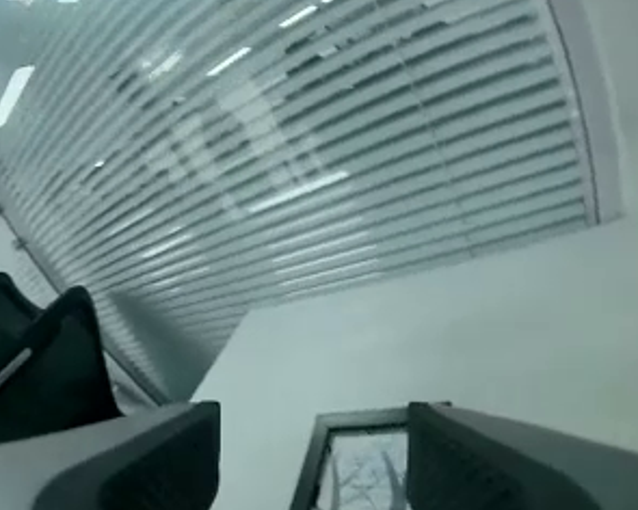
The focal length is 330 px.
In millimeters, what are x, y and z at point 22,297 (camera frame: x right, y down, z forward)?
(-608, 94, 530)

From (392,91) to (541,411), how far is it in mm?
329

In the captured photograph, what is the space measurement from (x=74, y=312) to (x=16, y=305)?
0.122 metres

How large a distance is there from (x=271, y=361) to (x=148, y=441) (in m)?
0.334

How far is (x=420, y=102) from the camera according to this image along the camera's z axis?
331 mm

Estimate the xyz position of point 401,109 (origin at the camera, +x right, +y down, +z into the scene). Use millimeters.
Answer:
(93, -162, 340)

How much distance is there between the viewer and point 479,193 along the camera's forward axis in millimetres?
364

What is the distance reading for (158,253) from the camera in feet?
1.833

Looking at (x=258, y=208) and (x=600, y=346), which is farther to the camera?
(x=258, y=208)

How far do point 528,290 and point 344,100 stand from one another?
0.283 meters

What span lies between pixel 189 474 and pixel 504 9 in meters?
0.432

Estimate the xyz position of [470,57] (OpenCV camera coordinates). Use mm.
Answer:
(162, -207, 295)

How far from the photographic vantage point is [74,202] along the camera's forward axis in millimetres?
552

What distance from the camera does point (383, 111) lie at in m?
0.346

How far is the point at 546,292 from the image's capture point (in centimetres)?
27.2

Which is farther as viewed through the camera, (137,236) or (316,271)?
(137,236)

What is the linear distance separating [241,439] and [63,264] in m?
0.689

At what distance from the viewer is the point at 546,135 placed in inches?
12.40

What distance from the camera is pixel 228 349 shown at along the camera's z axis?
45.5 cm

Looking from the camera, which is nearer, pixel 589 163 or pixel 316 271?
pixel 589 163

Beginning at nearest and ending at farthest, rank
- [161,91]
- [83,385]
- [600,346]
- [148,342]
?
[600,346]
[161,91]
[83,385]
[148,342]

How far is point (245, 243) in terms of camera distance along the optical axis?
0.490m

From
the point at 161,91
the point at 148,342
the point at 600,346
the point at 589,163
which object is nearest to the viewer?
the point at 600,346
